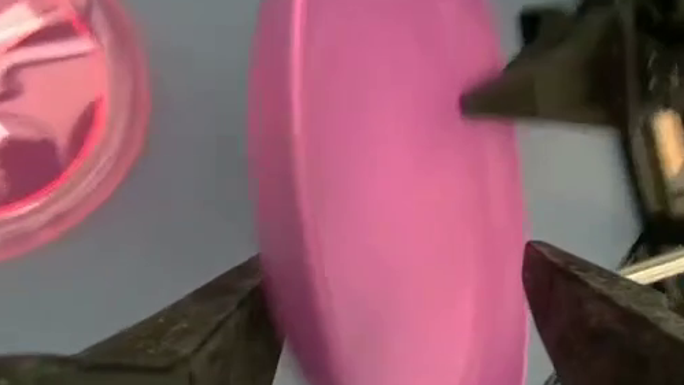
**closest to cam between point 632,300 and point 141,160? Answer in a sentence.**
The closer one is point 632,300.

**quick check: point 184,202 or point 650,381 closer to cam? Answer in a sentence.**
That's point 650,381.

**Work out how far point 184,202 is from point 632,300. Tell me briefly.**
About 22.2cm.

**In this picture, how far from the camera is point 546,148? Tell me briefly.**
Around 43.1cm.

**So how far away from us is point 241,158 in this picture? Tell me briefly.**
Looks like 26.3cm.

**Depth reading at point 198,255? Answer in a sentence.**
The camera is 25.2cm from point 198,255.

